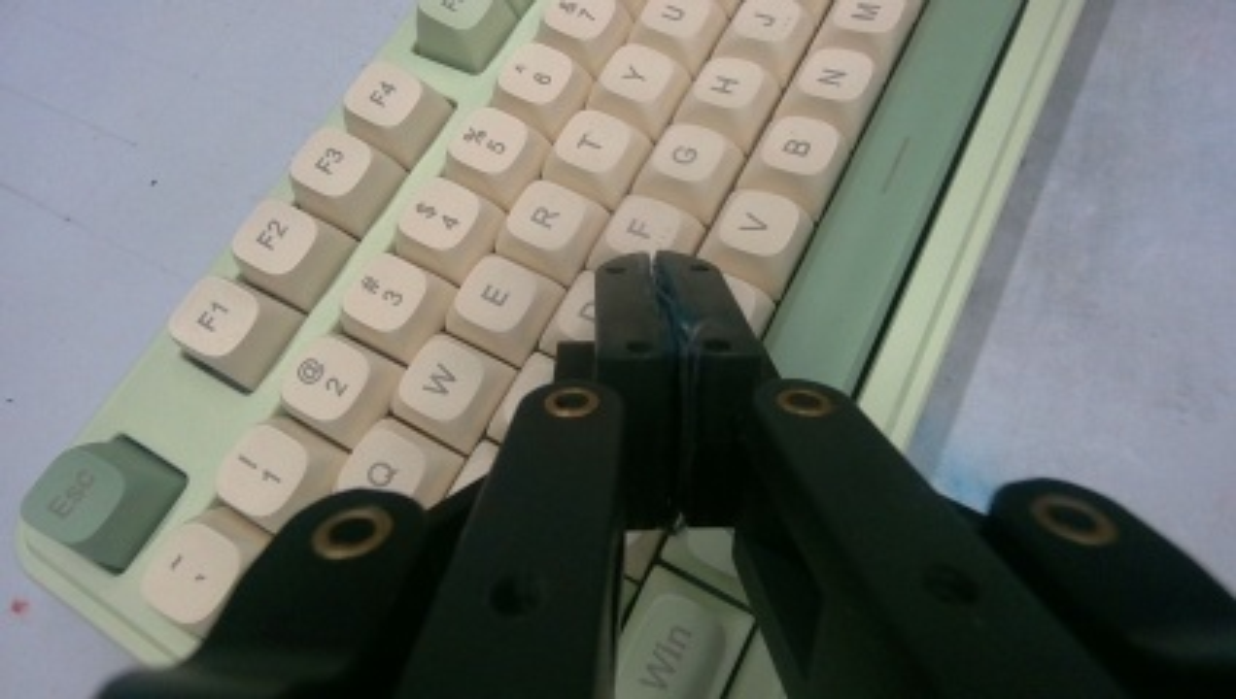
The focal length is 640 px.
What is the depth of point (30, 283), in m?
0.18
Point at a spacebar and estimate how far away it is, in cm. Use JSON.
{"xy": [820, 336], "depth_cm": 10.9}
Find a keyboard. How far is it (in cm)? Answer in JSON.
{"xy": [782, 138], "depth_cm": 12.3}
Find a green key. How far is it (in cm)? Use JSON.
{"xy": [100, 499], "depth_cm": 10.9}
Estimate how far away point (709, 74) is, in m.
0.13
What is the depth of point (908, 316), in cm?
11.4
